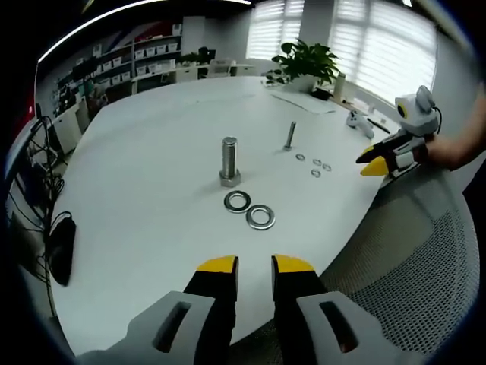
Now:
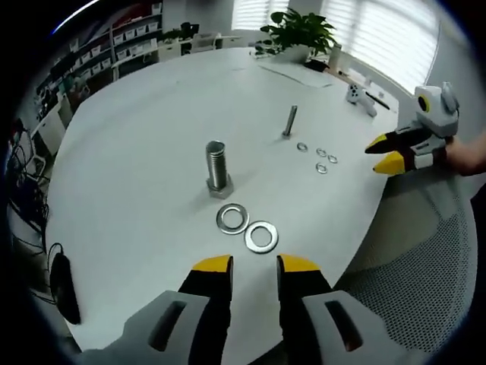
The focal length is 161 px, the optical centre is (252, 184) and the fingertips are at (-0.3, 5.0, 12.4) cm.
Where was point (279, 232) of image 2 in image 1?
[276, 217]
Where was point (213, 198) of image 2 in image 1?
[223, 186]
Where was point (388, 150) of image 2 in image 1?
[374, 157]
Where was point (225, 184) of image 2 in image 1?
[234, 174]
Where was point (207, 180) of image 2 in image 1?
[220, 171]
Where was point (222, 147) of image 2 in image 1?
[234, 140]
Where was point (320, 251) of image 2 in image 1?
[312, 244]
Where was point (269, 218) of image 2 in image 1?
[268, 205]
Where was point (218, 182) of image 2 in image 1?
[229, 169]
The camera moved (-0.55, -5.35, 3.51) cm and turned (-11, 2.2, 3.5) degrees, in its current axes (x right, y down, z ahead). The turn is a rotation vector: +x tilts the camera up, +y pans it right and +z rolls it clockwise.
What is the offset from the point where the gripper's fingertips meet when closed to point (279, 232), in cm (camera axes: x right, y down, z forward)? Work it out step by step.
In image 1: (276, 217)
Lens distortion: small
With the camera's turn undone = (276, 217) rotated by (11, -2.2, -3.5) degrees = (270, 184)
Disparity in y = 184 - 232 = -48 px
Pixels from centre = 184 - 184 = 0 px
Depth = (focal length × move down - pixels from centre × move ahead) / disparity = (161 × (-5.35) - 0 × 3.51) / (-48) = (-861.35 - 0) / (-48) = -861.35 / (-48) = 17.9 cm
Right of the camera ≈ 3.1 cm
Down from the camera ≈ 5.5 cm
Offset = (right, down, depth) - fingertips = (3.1, 5.5, 17.9) - (-0.3, 5.0, 12.4) = (3.4, 0.5, 5.5) cm
Is that point where the fingertips would close? no
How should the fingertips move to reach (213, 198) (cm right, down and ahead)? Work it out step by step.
In image 1: (223, 186)
Lens distortion: small
With the camera's turn undone = (223, 186) rotated by (11, -2.2, -3.5) degrees = (215, 157)
Disparity in y = 157 - 198 = -41 px
Pixels from centre = 157 - 184 = -27 px
Depth = (focal length × move down - pixels from centre × move ahead) / disparity = (161 × (-5.35) - (-27) × 3.51) / (-41) = (-861.35 - (-94.77)) / (-41) = -766.58 / (-41) = 18.7 cm
Right of the camera = (x - centre x) × depth / focal length = (213 - 252) × 18.7 / 161 = -4.5 cm
Down from the camera = (y - centre y) × depth / focal length = (198 - 184) × 18.7 / 161 = 1.6 cm
Offset = (right, down, depth) - fingertips = (-4.5, 1.6, 18.7) - (-0.3, 5.0, 12.4) = (-4.2, -3.4, 6.3) cm
Is that point where the fingertips would close? no
